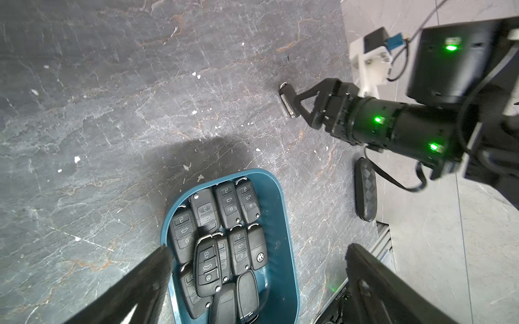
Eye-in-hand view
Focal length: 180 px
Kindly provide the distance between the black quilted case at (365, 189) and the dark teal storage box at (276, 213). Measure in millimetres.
approx. 329 mm
